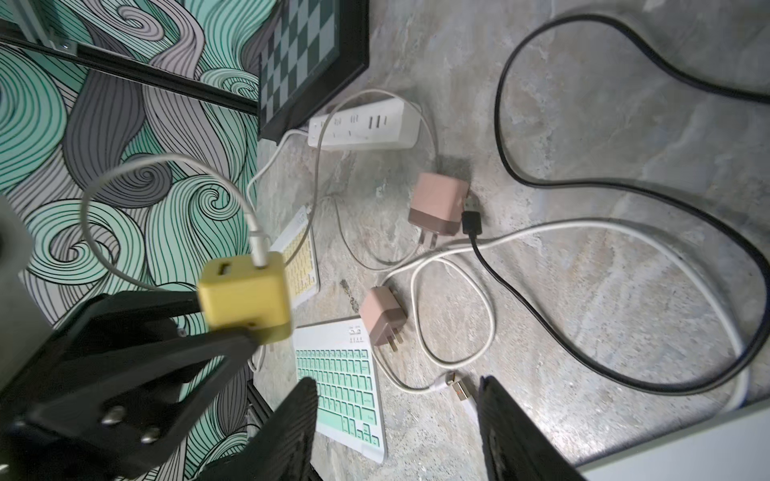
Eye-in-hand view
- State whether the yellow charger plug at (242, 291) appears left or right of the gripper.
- left
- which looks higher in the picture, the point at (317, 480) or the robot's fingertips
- the robot's fingertips
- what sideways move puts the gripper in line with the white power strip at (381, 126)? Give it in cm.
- 1.4 cm to the left
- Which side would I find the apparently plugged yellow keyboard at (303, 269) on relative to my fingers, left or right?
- left
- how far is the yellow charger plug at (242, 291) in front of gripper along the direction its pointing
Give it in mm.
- 58 mm
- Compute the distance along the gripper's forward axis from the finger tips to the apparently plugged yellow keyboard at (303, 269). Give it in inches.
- 13.2 in
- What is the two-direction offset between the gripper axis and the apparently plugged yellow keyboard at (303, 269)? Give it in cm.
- 15.8 cm to the left and 16.8 cm down
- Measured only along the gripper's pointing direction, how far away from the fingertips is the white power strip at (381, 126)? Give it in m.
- 0.236 m
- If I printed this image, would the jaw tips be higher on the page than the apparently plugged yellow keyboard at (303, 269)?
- no
